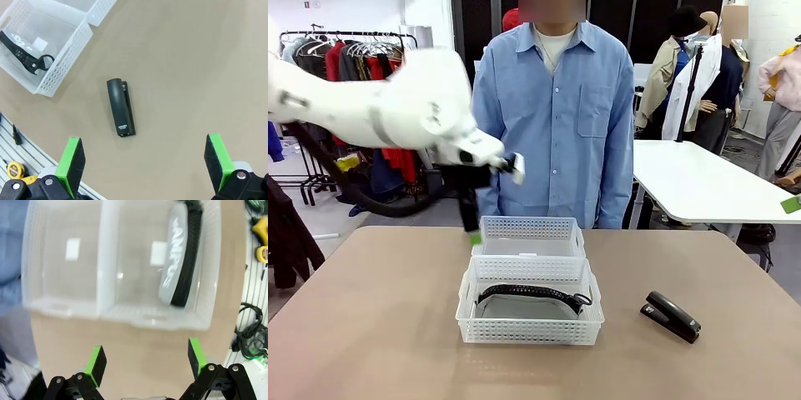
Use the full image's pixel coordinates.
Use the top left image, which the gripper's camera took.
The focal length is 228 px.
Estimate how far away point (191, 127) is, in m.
0.441
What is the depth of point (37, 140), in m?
0.499
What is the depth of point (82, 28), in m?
0.510
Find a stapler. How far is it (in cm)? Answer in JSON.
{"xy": [120, 108], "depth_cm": 43.9}
